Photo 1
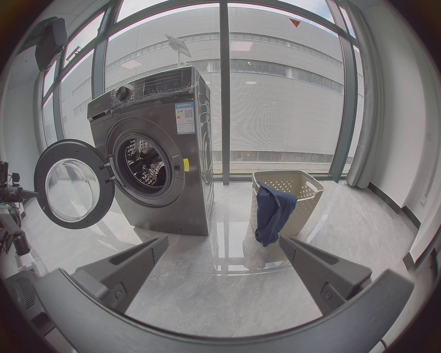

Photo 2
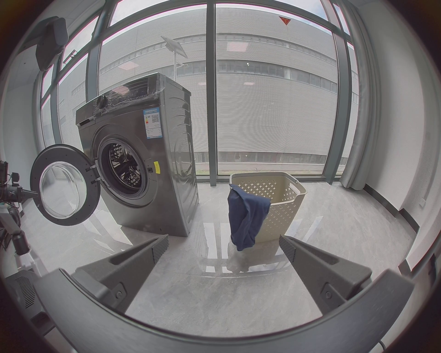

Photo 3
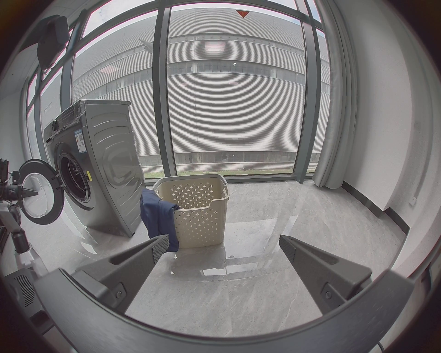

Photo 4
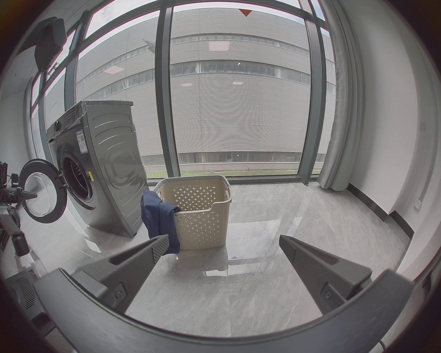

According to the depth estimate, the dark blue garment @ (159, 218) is 417 mm from the camera.
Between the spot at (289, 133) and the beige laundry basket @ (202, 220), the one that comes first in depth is the beige laundry basket @ (202, 220).
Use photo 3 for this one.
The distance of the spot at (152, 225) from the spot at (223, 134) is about 990 mm.
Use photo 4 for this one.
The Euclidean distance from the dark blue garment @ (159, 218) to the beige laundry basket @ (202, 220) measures 182 mm.
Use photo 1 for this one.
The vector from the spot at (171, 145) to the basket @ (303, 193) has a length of 808 mm.
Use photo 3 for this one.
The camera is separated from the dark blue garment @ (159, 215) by 423 mm.
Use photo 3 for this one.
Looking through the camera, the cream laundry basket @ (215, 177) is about 694 mm away.
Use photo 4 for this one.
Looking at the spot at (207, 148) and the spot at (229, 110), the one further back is the spot at (207, 148).
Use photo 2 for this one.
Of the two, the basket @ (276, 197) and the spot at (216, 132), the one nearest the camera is the basket @ (276, 197).
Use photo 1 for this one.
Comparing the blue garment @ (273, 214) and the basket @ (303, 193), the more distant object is the basket.
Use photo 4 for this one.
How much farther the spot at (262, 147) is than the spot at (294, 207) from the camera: 288 mm.
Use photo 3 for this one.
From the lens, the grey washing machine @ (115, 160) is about 537 mm away.
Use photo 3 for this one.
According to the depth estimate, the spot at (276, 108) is 1045 mm from the camera.
